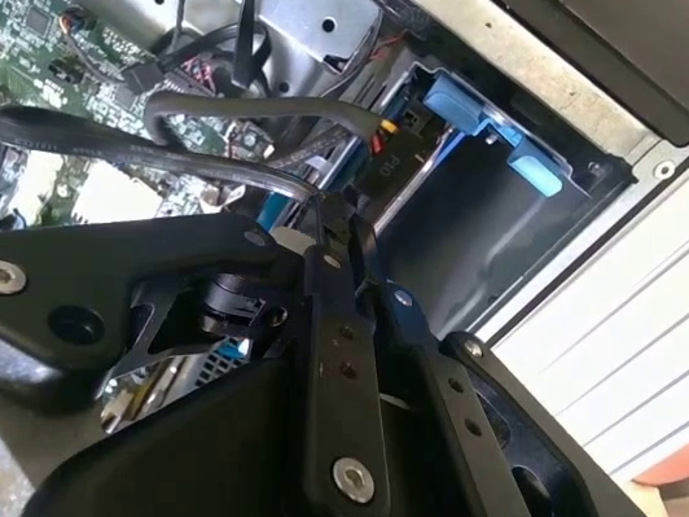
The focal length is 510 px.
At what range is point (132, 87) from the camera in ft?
0.84

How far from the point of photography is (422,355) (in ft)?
0.32

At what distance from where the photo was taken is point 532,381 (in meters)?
0.38

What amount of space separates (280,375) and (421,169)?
0.314 ft

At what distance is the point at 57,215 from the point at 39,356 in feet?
0.99

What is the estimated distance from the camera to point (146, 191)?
305mm

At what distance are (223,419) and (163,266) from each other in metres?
0.03

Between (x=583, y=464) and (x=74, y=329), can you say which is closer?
(x=74, y=329)

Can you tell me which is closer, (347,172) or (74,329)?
(74,329)

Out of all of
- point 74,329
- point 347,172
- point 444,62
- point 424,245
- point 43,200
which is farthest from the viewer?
point 43,200

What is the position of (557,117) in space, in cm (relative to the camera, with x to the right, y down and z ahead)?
(5.8, -3.9, 14.3)

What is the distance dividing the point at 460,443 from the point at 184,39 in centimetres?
27.2

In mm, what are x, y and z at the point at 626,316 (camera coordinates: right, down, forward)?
(188, 39, 351)

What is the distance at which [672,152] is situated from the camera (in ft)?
0.45

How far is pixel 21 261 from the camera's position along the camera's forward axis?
7.2cm

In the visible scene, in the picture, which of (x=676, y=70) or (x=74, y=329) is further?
(x=676, y=70)

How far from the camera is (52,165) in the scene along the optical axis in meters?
0.31

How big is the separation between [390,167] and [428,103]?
0.02 m

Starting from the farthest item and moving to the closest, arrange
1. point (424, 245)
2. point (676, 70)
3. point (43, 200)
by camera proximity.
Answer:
1. point (43, 200)
2. point (424, 245)
3. point (676, 70)

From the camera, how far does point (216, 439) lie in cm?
6.9

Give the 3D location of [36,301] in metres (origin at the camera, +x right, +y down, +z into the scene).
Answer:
(-0.042, 0.006, 0.068)

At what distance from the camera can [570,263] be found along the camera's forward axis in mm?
154

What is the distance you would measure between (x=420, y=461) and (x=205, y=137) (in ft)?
0.83
